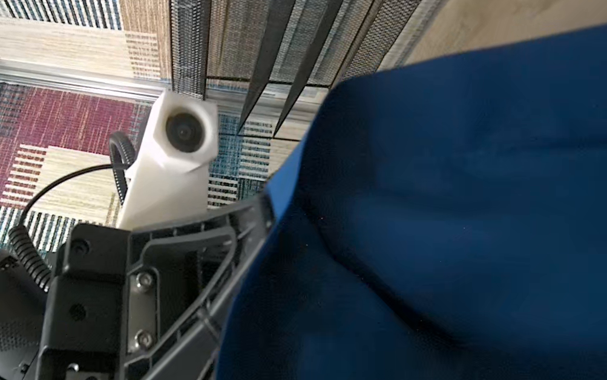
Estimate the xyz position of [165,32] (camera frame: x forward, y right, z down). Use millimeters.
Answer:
(742, -260, -278)

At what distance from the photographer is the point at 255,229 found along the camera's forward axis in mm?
114

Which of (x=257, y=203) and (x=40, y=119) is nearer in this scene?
(x=257, y=203)

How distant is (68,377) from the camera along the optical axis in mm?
133

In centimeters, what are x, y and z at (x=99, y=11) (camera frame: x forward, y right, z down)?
(68.2, -36.6, -30.4)

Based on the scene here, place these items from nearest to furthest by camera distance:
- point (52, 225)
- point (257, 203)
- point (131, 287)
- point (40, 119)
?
point (257, 203) < point (131, 287) < point (52, 225) < point (40, 119)

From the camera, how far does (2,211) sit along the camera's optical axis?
68.4 cm

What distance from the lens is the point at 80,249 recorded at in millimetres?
149

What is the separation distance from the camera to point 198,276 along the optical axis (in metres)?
0.15

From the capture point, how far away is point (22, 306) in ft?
0.62

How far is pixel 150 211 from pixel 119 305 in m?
0.06

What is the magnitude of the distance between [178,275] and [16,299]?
115mm

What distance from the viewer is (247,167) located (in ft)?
2.85

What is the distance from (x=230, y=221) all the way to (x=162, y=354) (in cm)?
4.7

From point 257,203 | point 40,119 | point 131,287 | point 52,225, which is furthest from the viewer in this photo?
point 40,119

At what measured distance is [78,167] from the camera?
30.09 inches

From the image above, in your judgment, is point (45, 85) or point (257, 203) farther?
point (45, 85)

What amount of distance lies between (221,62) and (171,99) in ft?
2.10

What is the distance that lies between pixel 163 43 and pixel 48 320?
28.55 inches

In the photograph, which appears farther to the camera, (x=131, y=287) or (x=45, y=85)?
(x=45, y=85)

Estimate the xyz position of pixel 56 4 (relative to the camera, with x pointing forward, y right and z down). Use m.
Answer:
(0.663, -0.442, -0.316)

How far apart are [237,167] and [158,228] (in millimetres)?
723

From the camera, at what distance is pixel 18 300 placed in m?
0.19
